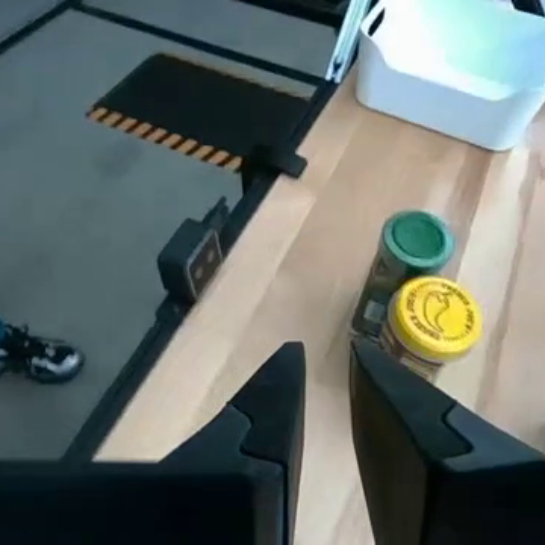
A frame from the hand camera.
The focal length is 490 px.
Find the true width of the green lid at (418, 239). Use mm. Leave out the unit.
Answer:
43
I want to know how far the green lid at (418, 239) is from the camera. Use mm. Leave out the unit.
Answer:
300
